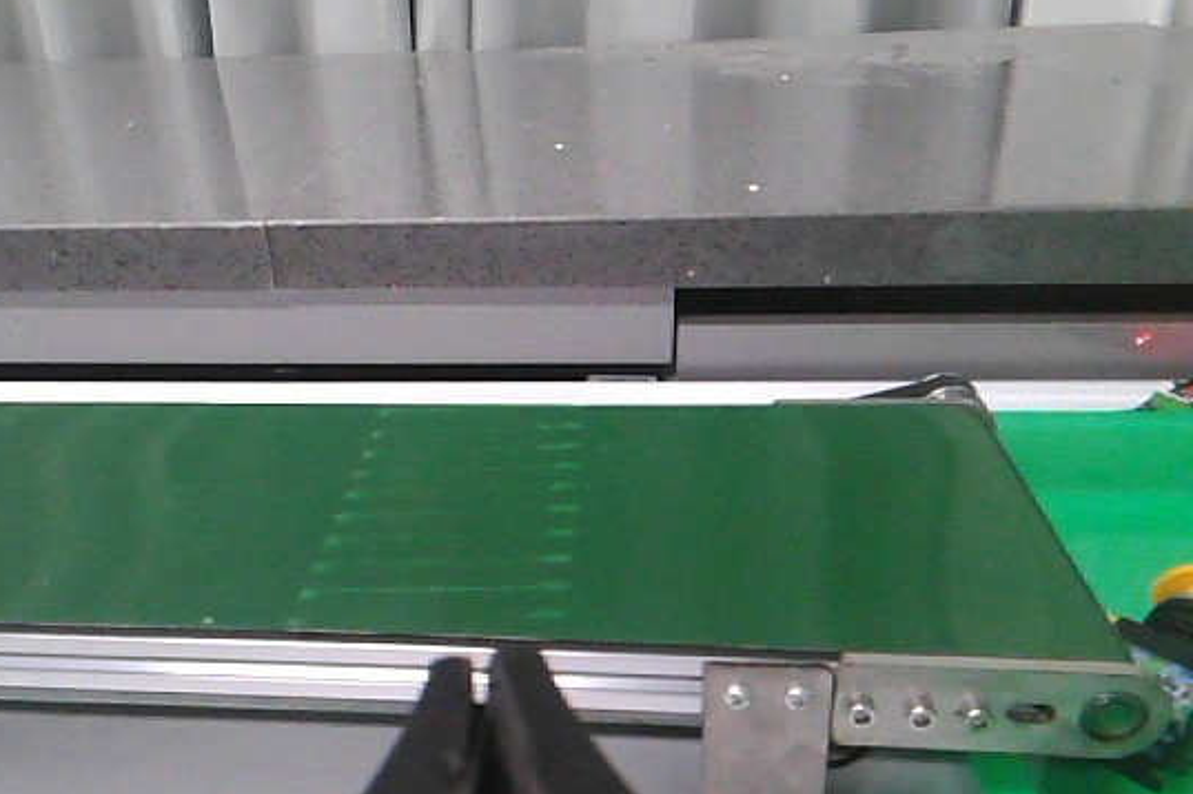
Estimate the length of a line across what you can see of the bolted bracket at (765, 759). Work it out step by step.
Physical span ~ 3.3 cm
Opposite edges: (704, 759), (826, 759)
Apparent span = 826 - 704 = 122 px
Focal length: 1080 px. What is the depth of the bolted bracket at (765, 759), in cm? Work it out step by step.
Distance from the camera = focal length * physical span / apparent span = 1080 * 3.3 / 122 = 29.2 cm
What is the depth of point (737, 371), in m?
0.625
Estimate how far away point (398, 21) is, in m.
1.184
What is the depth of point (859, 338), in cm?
60.4
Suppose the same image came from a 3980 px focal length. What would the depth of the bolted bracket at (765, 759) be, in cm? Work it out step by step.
Distance from the camera = focal length * physical span / apparent span = 3980 * 3.3 / 122 = 107.7 cm
